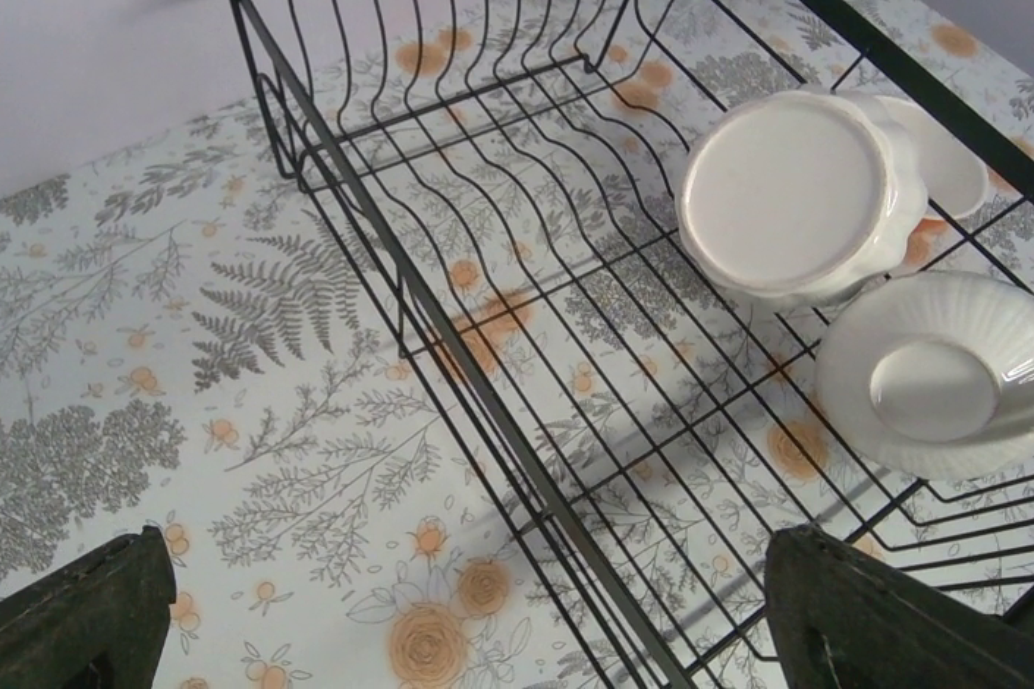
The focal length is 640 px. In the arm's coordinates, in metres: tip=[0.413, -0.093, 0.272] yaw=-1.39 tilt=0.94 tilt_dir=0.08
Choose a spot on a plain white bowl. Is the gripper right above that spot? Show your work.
Plain white bowl: pixel (945, 355)
Where the gripper would land: (402, 644)
Offset right in the image ≈ 0.258 m
Offset up in the image ≈ 0.123 m
Image right, in the arm's axes = (cos(yaw), sin(yaw)) = (cos(-1.39), sin(-1.39)) = (0.180, -0.984)
Image up, in the arm's axes = (-sin(yaw), cos(yaw)) = (0.984, 0.180)
Move = offset right * image right + offset up * image up = 0.258 * (0.180, -0.984) + 0.123 * (0.984, 0.180) = (0.167, -0.232) m
Goal = tip + move = (0.413, -0.093) + (0.167, -0.232) = (0.580, -0.325) m
Length of the move = sqrt(0.167^2 + (-0.232)^2) = 0.286 m
Lined up (within 0.02 m)? 0.286 >= 0.02, so no
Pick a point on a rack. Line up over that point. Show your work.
Rack: pixel (483, 145)
Where the gripper would land: (402, 644)
Offset right in the image ≈ 0.050 m
Offset up in the image ≈ 0.344 m
Image right, in the arm's axes = (cos(yaw), sin(yaw)) = (cos(-1.39), sin(-1.39)) = (0.180, -0.984)
Image up, in the arm's axes = (-sin(yaw), cos(yaw)) = (0.984, 0.180)
Move = offset right * image right + offset up * image up = 0.050 * (0.180, -0.984) + 0.344 * (0.984, 0.180) = (0.347, 0.013) m
Goal = tip + move = (0.413, -0.093) + (0.347, 0.013) = (0.760, -0.080) m
Length of the move = sqrt(0.347^2 + 0.013^2) = 0.347 m
Lined up to begin with (within 0.02 m)? 0.347 >= 0.02, so no
